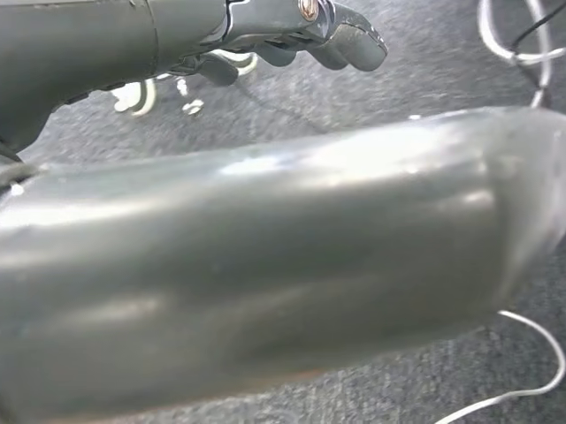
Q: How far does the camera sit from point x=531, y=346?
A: about 22.3 inches
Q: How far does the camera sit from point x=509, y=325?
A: about 23.0 inches
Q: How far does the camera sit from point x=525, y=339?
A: about 22.6 inches
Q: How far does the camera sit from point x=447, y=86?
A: about 33.1 inches
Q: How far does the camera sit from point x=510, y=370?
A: about 22.0 inches
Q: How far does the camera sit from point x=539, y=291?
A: about 23.7 inches
